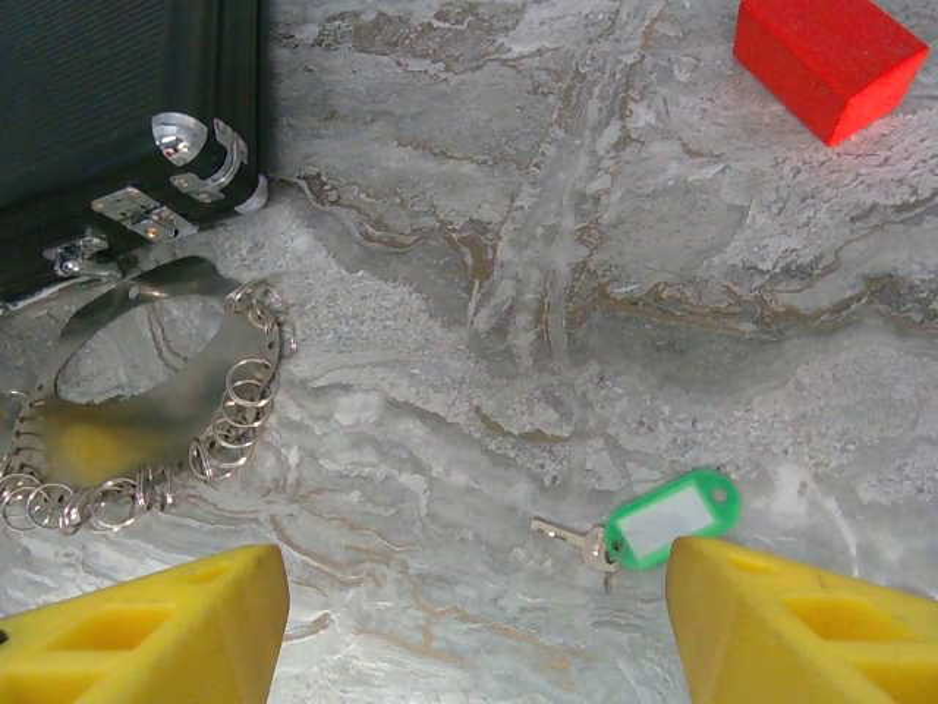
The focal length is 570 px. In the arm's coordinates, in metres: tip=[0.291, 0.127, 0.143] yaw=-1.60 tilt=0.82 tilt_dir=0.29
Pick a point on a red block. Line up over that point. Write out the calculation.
Red block: at (839, 62)
Where the gripper would land: (590, 554)
Error right in the picture: about 0.104 m
Error up in the picture: about 0.161 m
Picture right, in the arm's axes = (cos(yaw), sin(yaw)) = (cos(-1.60), sin(-1.60)) = (-0.029, -1.000)
Picture up, in the arm's axes = (-sin(yaw), cos(yaw)) = (1.000, -0.029)
Move = error right * picture right + error up * picture up = 0.104 * (-0.029, -1.000) + 0.161 * (1.000, -0.029) = (0.158, -0.109) m
New position = tip + move = (0.291, 0.127) + (0.158, -0.109) = (0.449, 0.018) m
Length of the move = sqrt(0.158^2 + (-0.109)^2) = 0.192 m
Lined up before moving (within 0.02 m)? 0.192 >= 0.02, so no
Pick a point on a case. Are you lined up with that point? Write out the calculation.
Case: at (132, 96)
Where the gripper would land: (590, 554)
Error right in the picture: about -0.172 m
Error up in the picture: about 0.194 m
Picture right, in the arm's axes = (cos(yaw), sin(yaw)) = (cos(-1.60), sin(-1.60)) = (-0.029, -1.000)
Picture up, in the arm's axes = (-sin(yaw), cos(yaw)) = (1.000, -0.029)
Move = error right * picture right + error up * picture up = -0.172 * (-0.029, -1.000) + 0.194 * (1.000, -0.029) = (0.199, 0.166) m
New position = tip + move = (0.291, 0.127) + (0.199, 0.166) = (0.490, 0.293) m
Length of the move = sqrt(0.199^2 + 0.166^2) = 0.259 m
Lined up (within 0.02 m)? 0.259 >= 0.02, so no
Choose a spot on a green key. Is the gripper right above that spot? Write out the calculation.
Green key: at (698, 505)
Where the gripper would land: (590, 554)
Error right in the picture: about 0.039 m
Error up in the picture: about 0.016 m
Picture right, in the arm's axes = (cos(yaw), sin(yaw)) = (cos(-1.60), sin(-1.60)) = (-0.029, -1.000)
Picture up, in the arm's axes = (-sin(yaw), cos(yaw)) = (1.000, -0.029)
Move = error right * picture right + error up * picture up = 0.039 * (-0.029, -1.000) + 0.016 * (1.000, -0.029) = (0.015, -0.039) m
New position = tip + move = (0.291, 0.127) + (0.015, -0.039) = (0.306, 0.088) m
Length of the move = sqrt(0.015^2 + (-0.039)^2) = 0.042 m
Lined up (within 0.02 m)? 0.042 >= 0.02, so no
